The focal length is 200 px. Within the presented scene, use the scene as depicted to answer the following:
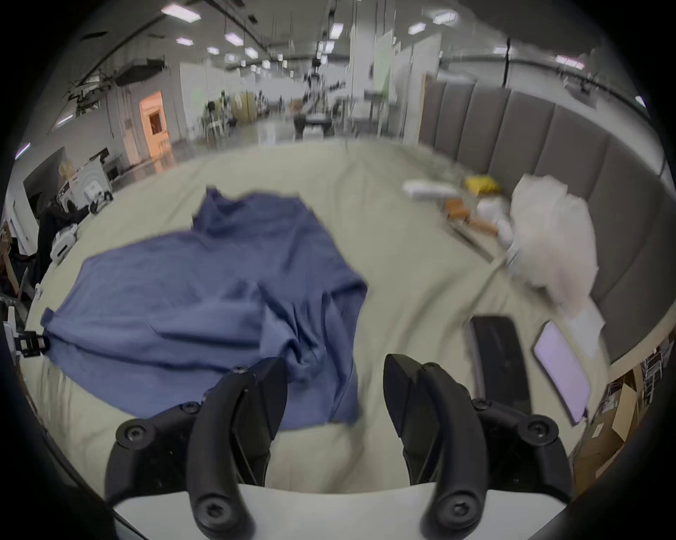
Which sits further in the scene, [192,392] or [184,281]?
[184,281]

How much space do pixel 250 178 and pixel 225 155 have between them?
406 millimetres

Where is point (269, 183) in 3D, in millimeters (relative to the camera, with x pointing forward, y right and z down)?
(421, -160, -202)

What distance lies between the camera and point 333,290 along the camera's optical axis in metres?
0.215

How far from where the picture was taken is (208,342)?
0.166m

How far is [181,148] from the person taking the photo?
12.298ft

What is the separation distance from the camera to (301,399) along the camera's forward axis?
14.6cm

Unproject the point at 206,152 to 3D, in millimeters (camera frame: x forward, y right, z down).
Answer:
(2983, -2639, -2377)

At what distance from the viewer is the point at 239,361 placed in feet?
0.551

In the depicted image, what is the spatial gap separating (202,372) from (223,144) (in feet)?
15.435

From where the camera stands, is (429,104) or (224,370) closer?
(224,370)

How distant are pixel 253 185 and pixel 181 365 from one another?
405 mm

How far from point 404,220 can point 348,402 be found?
0.287 metres

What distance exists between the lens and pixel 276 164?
52.8 centimetres

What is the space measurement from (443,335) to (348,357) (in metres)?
0.105

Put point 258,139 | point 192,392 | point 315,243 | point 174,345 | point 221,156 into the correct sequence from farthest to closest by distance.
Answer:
point 258,139 → point 221,156 → point 315,243 → point 174,345 → point 192,392

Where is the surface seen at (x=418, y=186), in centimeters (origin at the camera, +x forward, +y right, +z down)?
(39.1, 17.6, -18.4)

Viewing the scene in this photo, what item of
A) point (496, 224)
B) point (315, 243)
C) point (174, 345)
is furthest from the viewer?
point (496, 224)

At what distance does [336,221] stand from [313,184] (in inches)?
6.16

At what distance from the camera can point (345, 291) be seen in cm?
22.0

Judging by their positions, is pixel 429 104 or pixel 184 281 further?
pixel 429 104

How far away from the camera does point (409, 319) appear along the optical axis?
201 millimetres

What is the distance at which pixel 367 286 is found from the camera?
22.7 centimetres
